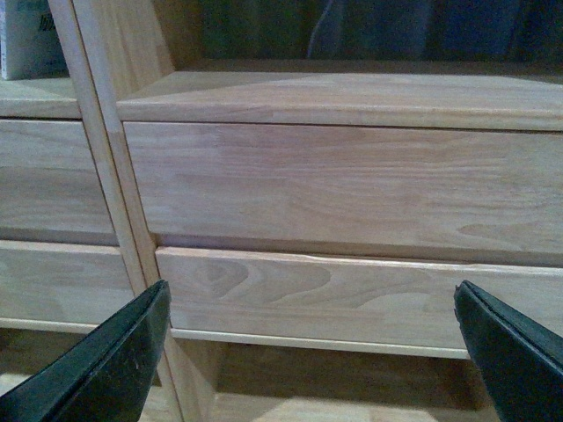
* **depth reading for the spot at pixel (240, 397):** 739 millimetres
* **farther item, the spot at pixel (348, 255) vs the spot at pixel (68, 304):** The spot at pixel (68, 304)
* **camera-to-spot at pixel (483, 294) distance:** 91 millimetres
* **lens-to-spot at pixel (537, 153) distance:** 323 millimetres
* **spatial distance the spot at pixel (257, 269) to the spot at pixel (240, 397):** 445 millimetres
* **Euclidean distance the spot at pixel (348, 255) to the spot at pixel (537, 153):** 215 millimetres
* **direct distance the spot at pixel (483, 294)–the spot at pixel (68, 304):** 570 millimetres
* **depth reading for the spot at pixel (501, 345):** 82 millimetres
